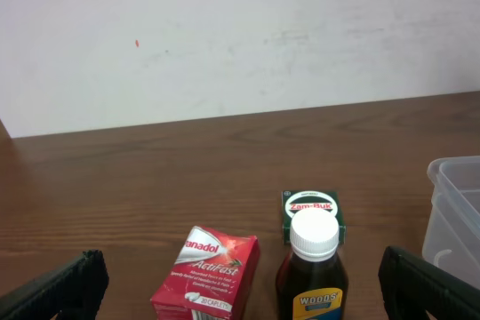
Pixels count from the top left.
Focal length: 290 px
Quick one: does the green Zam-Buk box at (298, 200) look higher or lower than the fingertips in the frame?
The green Zam-Buk box at (298, 200) is higher in the frame.
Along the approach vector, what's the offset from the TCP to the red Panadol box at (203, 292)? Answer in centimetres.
The red Panadol box at (203, 292) is 9.2 centimetres ahead.
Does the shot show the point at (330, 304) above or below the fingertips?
In the shot, the point at (330, 304) is below the fingertips.
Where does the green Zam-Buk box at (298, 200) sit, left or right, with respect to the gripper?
Should be right.
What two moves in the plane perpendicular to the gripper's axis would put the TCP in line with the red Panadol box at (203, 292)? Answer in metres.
In gripper coordinates, pointing the fingers straight at the red Panadol box at (203, 292) calls for a shift of 0.026 metres left and 0.128 metres down.
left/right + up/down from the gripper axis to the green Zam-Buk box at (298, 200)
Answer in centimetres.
The in-plane displacement from the gripper axis to the green Zam-Buk box at (298, 200) amounts to 7.1 centimetres right and 11.2 centimetres down.
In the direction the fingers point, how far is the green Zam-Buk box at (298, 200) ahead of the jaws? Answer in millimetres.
Around 204 millimetres to go.
